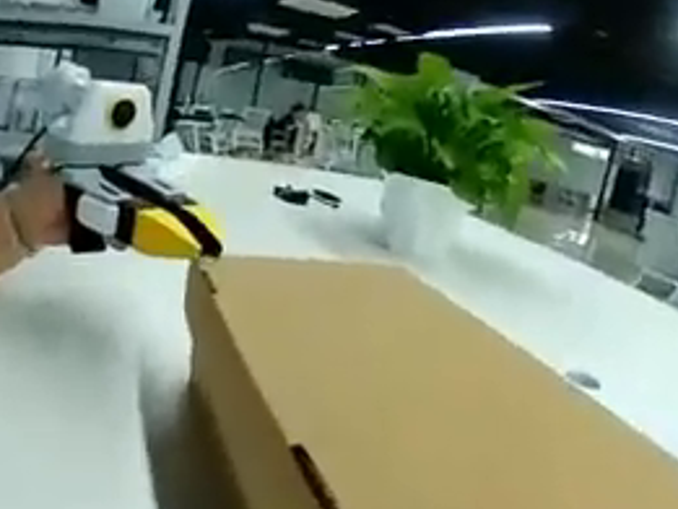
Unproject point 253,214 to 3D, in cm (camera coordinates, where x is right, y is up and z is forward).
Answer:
(-15.4, 7.3, 97.2)

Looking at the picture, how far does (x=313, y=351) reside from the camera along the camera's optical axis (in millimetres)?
222

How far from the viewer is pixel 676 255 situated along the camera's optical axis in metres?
2.739

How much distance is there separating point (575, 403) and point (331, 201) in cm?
107.0

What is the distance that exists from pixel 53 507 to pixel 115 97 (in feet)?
0.930

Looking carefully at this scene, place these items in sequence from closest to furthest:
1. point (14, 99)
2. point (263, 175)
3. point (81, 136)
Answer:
point (81, 136) → point (263, 175) → point (14, 99)

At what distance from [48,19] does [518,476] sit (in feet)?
8.569

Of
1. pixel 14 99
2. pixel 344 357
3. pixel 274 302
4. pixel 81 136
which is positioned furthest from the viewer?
pixel 14 99

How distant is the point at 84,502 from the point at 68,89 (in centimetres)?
28.8

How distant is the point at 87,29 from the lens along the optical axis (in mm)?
2255

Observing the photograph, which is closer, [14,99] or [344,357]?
[344,357]

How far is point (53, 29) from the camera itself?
2.255 meters

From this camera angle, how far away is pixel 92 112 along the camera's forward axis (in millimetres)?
362

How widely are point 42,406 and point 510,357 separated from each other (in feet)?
0.892

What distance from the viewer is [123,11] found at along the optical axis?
2.210m

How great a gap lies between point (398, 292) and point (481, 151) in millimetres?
544

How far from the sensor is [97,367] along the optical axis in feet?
1.146

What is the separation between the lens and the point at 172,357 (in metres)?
0.390

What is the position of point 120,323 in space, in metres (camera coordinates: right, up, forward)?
(-0.182, -0.055, 0.426)

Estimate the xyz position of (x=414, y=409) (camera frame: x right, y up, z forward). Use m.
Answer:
(0.027, -0.056, 0.190)

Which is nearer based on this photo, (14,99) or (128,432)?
(128,432)

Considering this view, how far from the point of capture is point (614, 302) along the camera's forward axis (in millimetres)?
879

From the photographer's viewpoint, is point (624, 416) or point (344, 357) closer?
point (344, 357)
